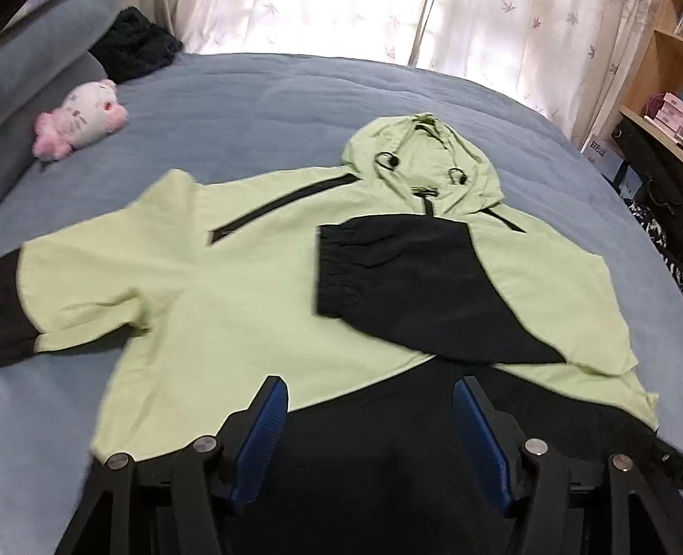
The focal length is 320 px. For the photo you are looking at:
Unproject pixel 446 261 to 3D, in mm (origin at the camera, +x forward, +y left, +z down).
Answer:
(338, -116, -18)

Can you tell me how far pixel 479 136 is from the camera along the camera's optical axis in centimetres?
63.9

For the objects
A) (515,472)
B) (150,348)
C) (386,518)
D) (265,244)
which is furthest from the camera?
(265,244)

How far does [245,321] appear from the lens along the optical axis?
0.871ft

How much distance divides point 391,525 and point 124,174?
572mm

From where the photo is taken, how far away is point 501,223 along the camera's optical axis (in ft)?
1.372

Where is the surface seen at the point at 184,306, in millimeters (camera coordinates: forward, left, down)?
(266, 145, 25)

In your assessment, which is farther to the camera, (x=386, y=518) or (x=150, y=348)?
(x=150, y=348)

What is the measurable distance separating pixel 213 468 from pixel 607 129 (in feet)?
5.434

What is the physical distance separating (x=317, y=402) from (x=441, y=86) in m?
1.044

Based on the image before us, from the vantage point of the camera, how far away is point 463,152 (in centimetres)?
53.8

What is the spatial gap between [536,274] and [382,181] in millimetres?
248

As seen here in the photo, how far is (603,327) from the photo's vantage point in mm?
308

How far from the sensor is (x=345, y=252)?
1.087 feet

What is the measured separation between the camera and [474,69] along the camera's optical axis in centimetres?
103.0

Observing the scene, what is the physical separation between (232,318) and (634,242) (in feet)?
2.688

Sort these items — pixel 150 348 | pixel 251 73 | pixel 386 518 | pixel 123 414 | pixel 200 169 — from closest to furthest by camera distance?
pixel 386 518 → pixel 123 414 → pixel 150 348 → pixel 200 169 → pixel 251 73

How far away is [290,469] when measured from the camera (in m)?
0.180

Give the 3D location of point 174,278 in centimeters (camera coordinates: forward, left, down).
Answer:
(28.5, 16.7, -0.1)

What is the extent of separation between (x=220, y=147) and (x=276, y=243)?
0.266 meters

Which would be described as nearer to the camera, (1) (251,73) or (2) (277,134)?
(2) (277,134)

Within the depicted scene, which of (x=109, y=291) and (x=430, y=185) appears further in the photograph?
(x=430, y=185)

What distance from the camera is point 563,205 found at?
0.518 meters
